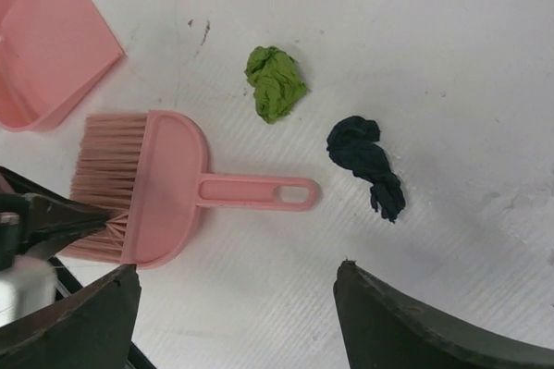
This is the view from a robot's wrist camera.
- How far apart are the fingertips and the black scrap located at (355, 152)?
- about 125 millimetres
- Align with the green scrap located at (270, 71): left or right?
- right
- how much further forward from the fingertips to the brush handle located at (229, 191)
- about 113 millimetres
- depth from camera for the pink dustpan located at (42, 50)
- about 360 millimetres
- tcp to the green scrap located at (270, 71) along the approach axis, how far
- about 151 millimetres
- Gripper needs to go left or right to reach the pink dustpan located at (42, 50)?
- left
- In which direction and by how much should the end effector translate sideways to align with the brush handle located at (229, 191)?
- left: 6 millimetres
